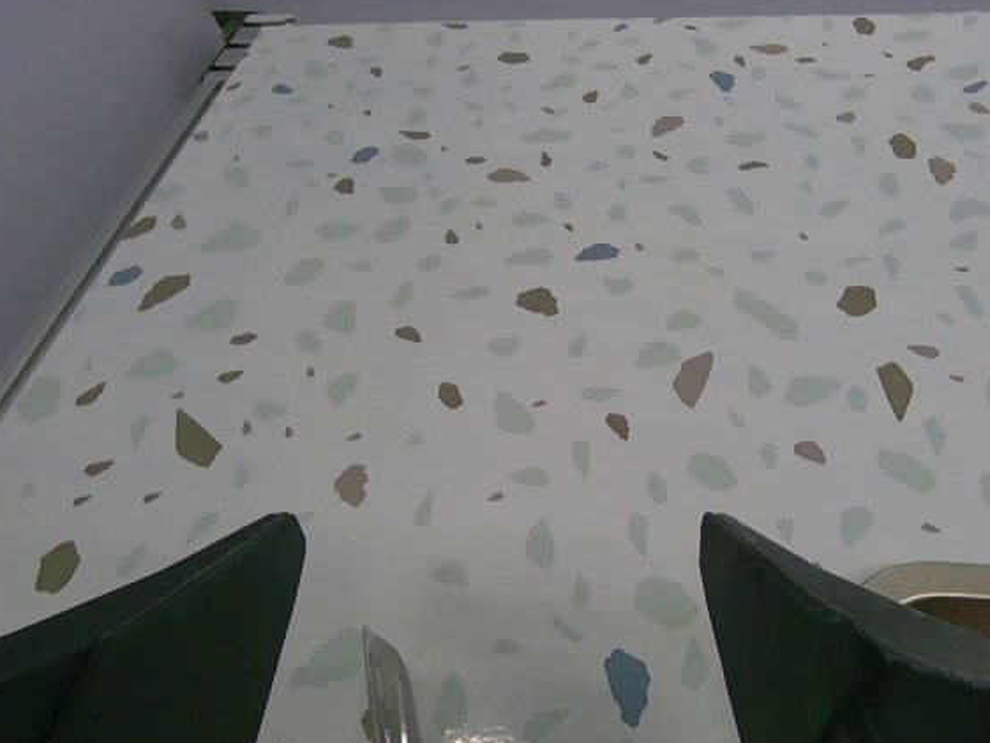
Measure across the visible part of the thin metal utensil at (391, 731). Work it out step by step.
Physical size ≈ 1.3 cm
Endpoints: (373, 733), (417, 729)
Size in the image = √((417 − 373)² + (733 − 729)²) = 44 px
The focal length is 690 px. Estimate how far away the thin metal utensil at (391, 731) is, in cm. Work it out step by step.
Distance = focal length × physical size / size in the image = 690 × 1.3 / 44 = 20.4 cm
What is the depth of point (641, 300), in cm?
28.6
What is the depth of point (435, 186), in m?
0.34
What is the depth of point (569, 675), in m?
0.20
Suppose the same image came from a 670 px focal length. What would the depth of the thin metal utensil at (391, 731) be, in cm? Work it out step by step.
Distance = focal length × physical size / size in the image = 670 × 1.3 / 44 = 19.8 cm
